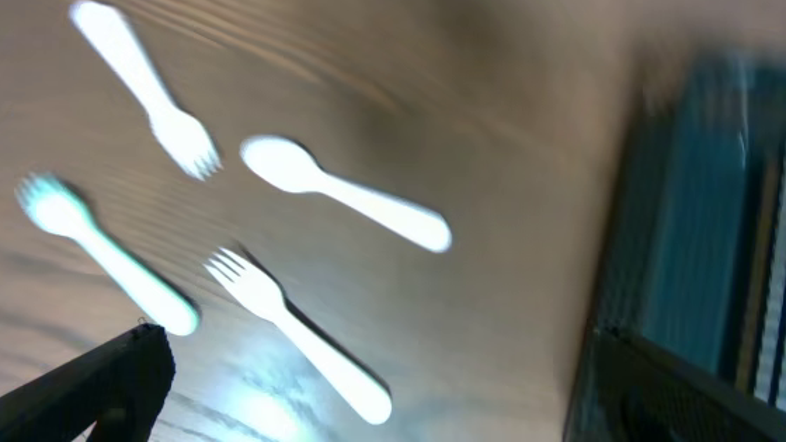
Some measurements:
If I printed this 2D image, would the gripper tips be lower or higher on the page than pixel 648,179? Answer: lower
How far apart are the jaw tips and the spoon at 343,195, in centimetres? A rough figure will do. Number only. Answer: 25
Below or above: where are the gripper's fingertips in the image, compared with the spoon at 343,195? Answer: below
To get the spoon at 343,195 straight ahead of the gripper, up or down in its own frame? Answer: down
